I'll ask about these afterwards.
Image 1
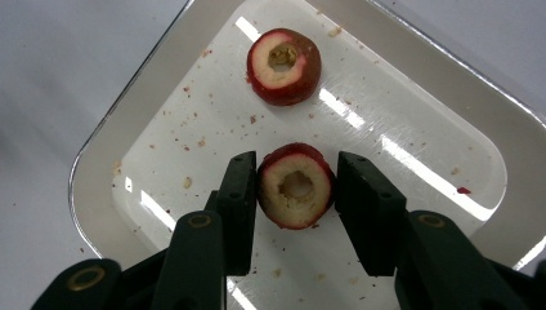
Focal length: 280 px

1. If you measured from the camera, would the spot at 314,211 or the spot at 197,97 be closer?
the spot at 314,211
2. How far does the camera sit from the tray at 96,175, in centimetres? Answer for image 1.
13.3 cm
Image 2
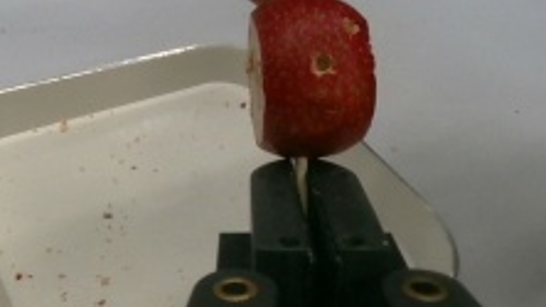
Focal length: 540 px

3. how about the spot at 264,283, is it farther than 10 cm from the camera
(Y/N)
N
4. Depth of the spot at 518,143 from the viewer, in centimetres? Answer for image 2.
27.9 cm
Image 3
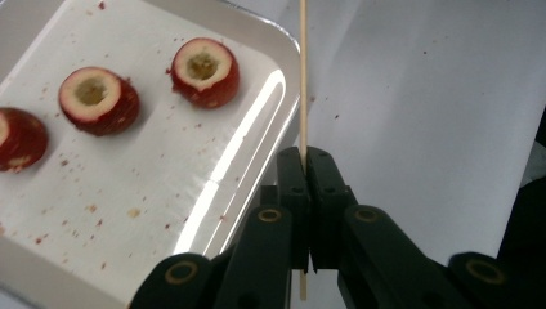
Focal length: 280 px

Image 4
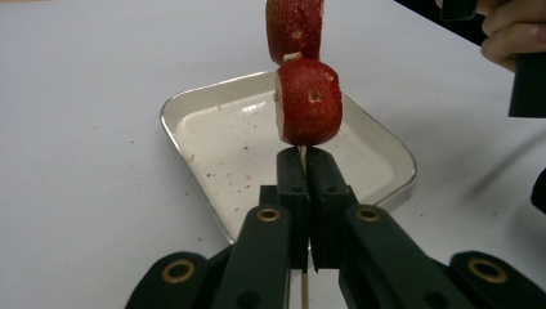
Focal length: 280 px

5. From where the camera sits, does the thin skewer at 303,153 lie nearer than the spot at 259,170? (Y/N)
Y
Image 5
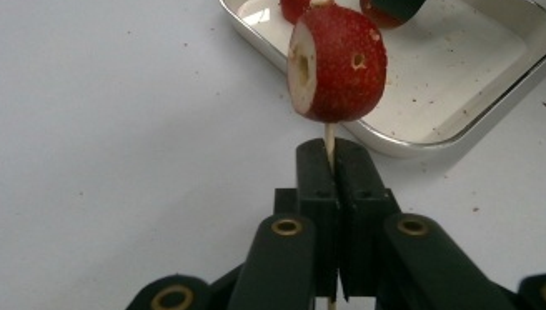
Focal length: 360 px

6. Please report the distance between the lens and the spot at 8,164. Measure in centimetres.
15.1 cm
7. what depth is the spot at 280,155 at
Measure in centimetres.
15.8 cm
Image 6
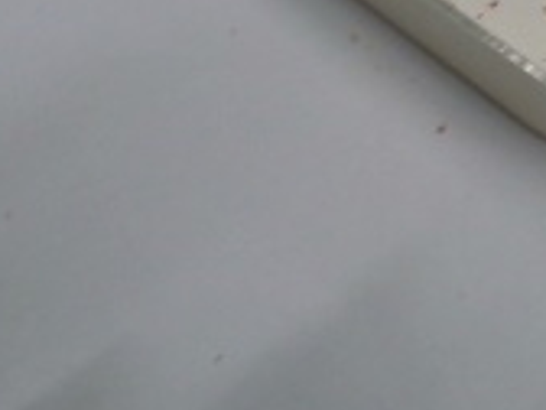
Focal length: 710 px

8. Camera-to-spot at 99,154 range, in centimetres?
15.0 cm
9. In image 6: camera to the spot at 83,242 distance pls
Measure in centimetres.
13.7 cm
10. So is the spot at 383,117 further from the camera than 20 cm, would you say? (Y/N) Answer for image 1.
N
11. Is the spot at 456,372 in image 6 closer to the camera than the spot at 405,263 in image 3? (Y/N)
N
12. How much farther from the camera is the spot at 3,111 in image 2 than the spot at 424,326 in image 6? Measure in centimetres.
6.1 cm
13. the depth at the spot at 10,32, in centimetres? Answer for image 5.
19.5 cm
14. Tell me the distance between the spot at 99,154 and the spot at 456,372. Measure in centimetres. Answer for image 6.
8.5 cm
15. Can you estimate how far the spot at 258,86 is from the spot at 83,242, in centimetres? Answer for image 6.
5.8 cm
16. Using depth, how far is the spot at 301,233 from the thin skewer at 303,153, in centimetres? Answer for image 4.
3.1 cm
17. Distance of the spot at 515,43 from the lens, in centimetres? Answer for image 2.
35.8 cm
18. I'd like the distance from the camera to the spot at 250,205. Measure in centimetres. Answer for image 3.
13.1 cm
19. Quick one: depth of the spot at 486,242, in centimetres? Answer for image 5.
13.9 cm
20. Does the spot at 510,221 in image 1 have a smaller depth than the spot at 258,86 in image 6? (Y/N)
Y
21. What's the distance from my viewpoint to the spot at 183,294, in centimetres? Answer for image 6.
13.4 cm
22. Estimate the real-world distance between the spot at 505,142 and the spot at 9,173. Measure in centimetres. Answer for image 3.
24.2 cm
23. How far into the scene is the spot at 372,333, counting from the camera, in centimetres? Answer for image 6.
13.7 cm
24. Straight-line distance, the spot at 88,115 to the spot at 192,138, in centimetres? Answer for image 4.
8.4 cm
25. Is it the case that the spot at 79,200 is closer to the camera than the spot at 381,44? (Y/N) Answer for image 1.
N
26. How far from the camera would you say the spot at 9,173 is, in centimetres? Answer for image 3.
13.2 cm
